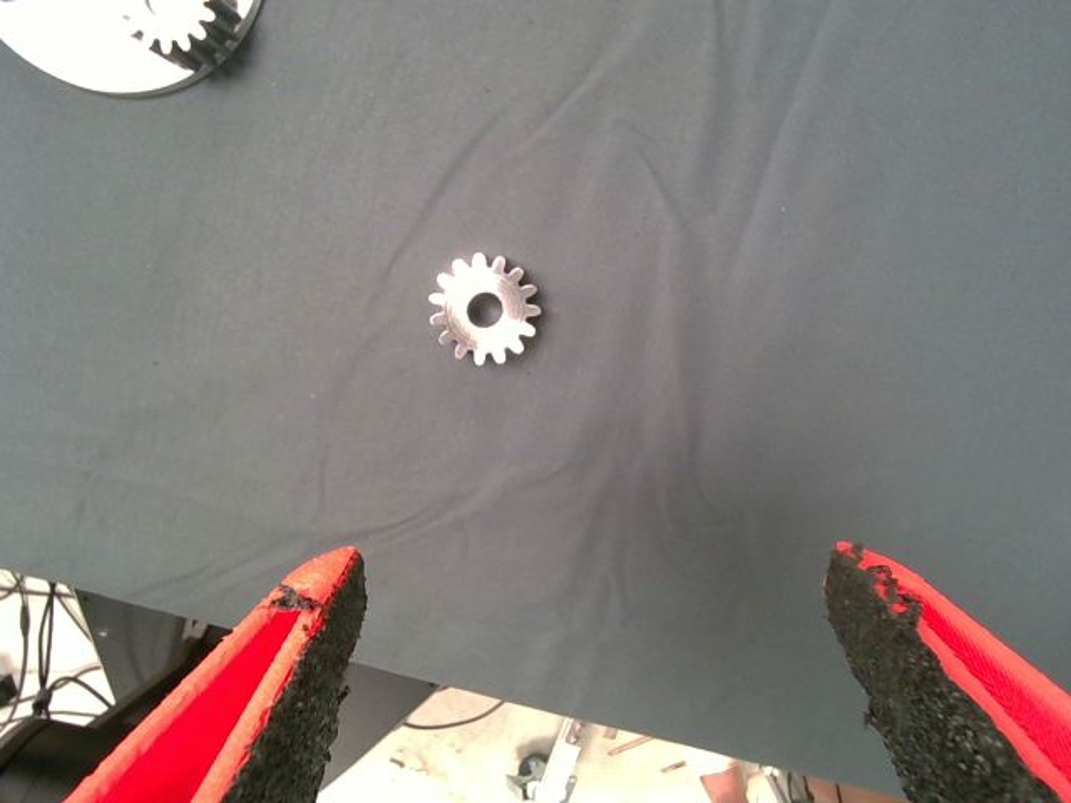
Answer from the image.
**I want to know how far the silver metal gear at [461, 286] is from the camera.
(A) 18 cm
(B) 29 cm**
(B)

